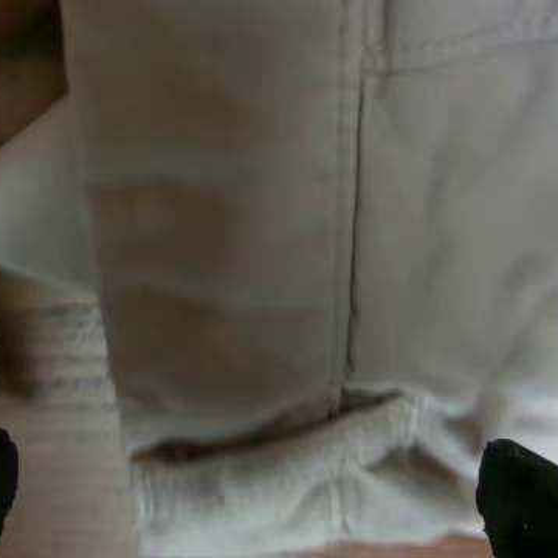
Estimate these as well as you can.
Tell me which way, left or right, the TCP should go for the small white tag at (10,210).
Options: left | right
left
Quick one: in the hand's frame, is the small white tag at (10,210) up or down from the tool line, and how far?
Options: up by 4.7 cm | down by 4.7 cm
up by 4.7 cm
